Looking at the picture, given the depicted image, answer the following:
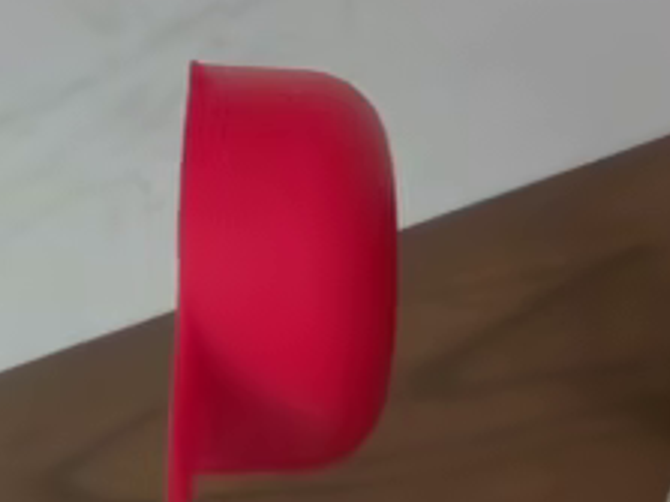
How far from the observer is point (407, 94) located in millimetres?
451

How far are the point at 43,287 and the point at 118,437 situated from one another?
10.7 cm

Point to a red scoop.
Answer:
[277, 272]

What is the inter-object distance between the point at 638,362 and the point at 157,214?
242 millimetres

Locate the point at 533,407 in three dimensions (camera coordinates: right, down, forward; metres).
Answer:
(0.072, 0.059, 0.376)

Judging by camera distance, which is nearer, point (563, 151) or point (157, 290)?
point (563, 151)

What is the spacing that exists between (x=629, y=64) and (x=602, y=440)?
171mm

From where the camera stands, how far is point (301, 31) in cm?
43.4

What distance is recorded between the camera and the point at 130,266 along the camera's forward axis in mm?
517

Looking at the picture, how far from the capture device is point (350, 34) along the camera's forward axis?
43.4 cm

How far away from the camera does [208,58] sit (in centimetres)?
44.1

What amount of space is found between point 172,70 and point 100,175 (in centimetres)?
7.2

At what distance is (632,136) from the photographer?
461 mm

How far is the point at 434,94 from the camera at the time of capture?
0.451 meters

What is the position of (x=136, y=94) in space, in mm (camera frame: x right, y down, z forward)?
(-94, -73, 454)

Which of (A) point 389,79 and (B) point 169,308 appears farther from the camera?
(B) point 169,308

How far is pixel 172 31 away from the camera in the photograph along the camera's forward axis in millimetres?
435
